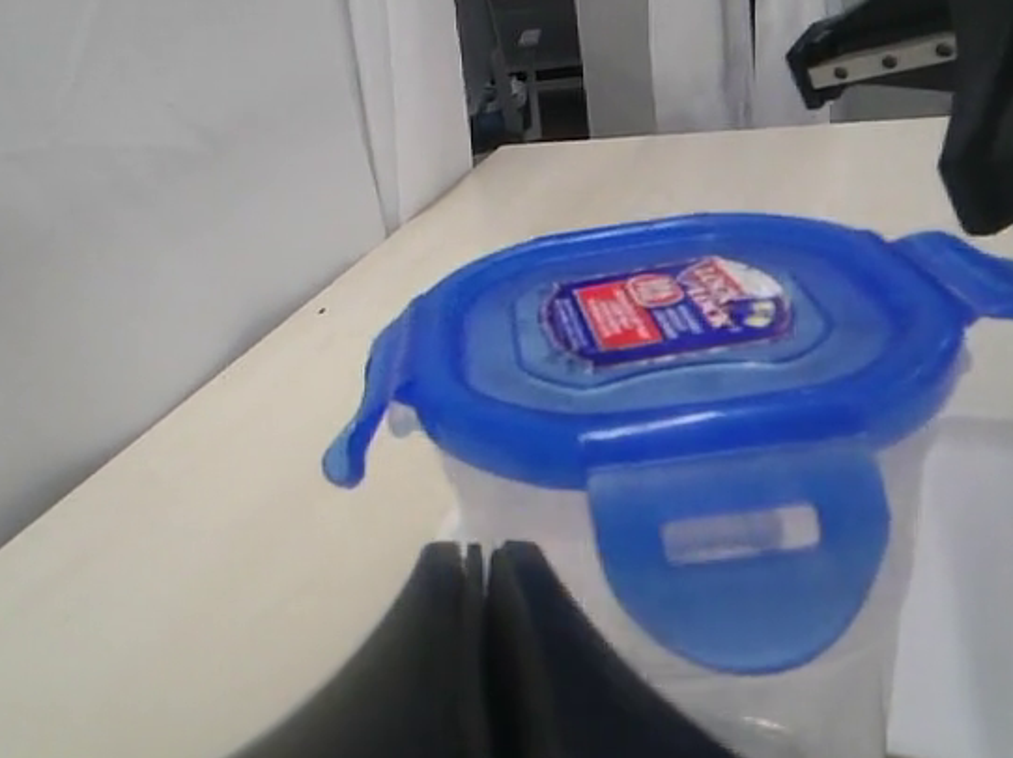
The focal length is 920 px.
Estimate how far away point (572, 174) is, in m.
0.838
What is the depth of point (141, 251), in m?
0.529
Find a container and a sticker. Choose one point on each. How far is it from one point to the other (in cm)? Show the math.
Container: at (690, 402), depth ≈ 11.9 cm
Sticker: at (711, 303), depth ≈ 14.3 cm
Gap in the image plane ≈ 1.8 cm
Depth gap = 14.3 - 11.9 = 2.4 cm
Total distance = √(gap in the image plane² + depth gap²) = √(1.8² + 2.4²) = 3.0 cm
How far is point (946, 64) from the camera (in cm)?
24.5
